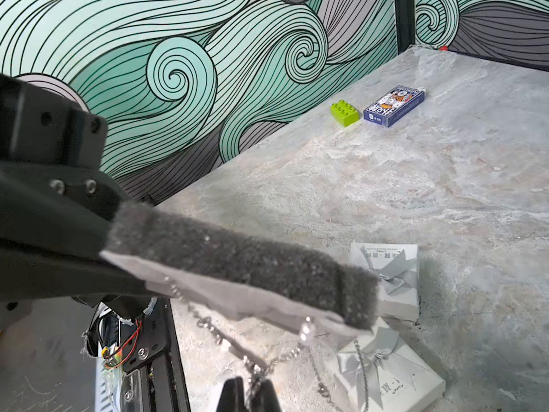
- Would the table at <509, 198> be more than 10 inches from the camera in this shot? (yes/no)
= yes
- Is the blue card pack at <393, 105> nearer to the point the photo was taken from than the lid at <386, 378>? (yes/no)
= no
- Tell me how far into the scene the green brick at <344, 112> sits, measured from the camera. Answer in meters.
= 0.652
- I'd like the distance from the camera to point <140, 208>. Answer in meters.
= 0.080
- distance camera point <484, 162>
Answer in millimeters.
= 480
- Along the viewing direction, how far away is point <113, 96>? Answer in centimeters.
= 58.9
